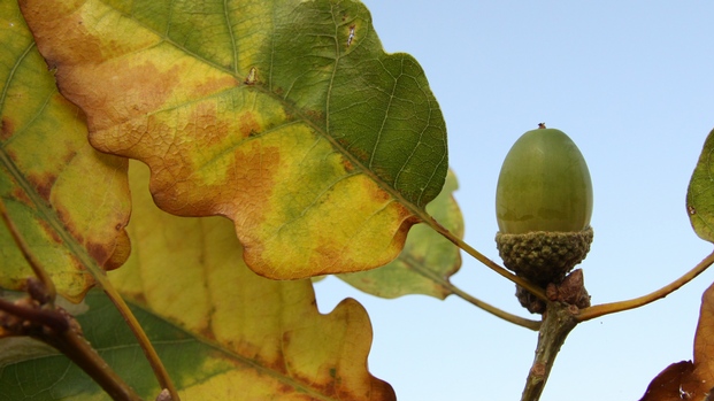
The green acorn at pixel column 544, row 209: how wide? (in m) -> 0.015 m
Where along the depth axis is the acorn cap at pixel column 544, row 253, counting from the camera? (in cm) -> 19.1 cm
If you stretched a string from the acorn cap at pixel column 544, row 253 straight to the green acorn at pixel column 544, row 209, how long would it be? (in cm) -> 0.9 cm
